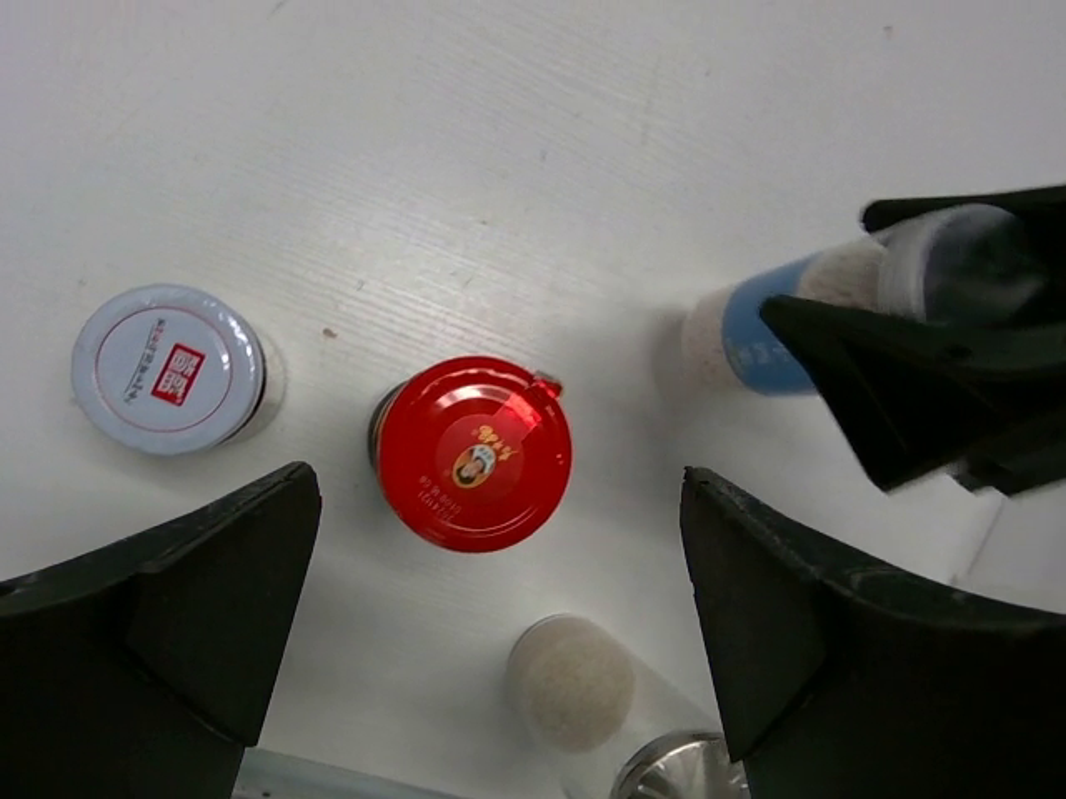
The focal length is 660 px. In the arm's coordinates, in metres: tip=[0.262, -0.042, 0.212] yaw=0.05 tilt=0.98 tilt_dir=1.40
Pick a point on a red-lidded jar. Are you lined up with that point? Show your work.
Red-lidded jar: at (472, 436)
Spot straight below the gripper: (445, 469)
Error right in the picture ~ 0.009 m
Error up in the picture ~ 0.011 m
Picture right, in the arm's axes = (cos(yaw), sin(yaw)) = (cos(0.05), sin(0.05)) = (0.999, 0.050)
Picture up, in the arm's axes = (-sin(yaw), cos(yaw)) = (-0.050, 0.999)
Move = error right * picture right + error up * picture up = 0.009 * (0.999, 0.050) + 0.011 * (-0.050, 0.999) = (0.008, 0.011) m
New position = tip + move = (0.262, -0.042) + (0.008, 0.011) = (0.270, -0.031) m
Length of the move = sqrt(0.008**2 + 0.011**2) = 0.014 m
Lined up (within 0.02 m)? 0.014 < 0.02, so yes
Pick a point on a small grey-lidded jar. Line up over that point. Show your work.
Small grey-lidded jar: at (175, 375)
Spot straight below the gripper: (445, 469)
Error right in the picture ~ -0.088 m
Error up in the picture ~ 0.032 m
Picture right, in the arm's axes = (cos(yaw), sin(yaw)) = (cos(0.05), sin(0.05)) = (0.999, 0.050)
Picture up, in the arm's axes = (-sin(yaw), cos(yaw)) = (-0.050, 0.999)
Move = error right * picture right + error up * picture up = -0.088 * (0.999, 0.050) + 0.032 * (-0.050, 0.999) = (-0.090, 0.028) m
New position = tip + move = (0.262, -0.042) + (-0.090, 0.028) = (0.172, -0.014) m
Length of the move = sqrt((-0.090)**2 + 0.028**2) = 0.094 m
Lined up to begin with (within 0.02 m)? 0.094 >= 0.02, so no
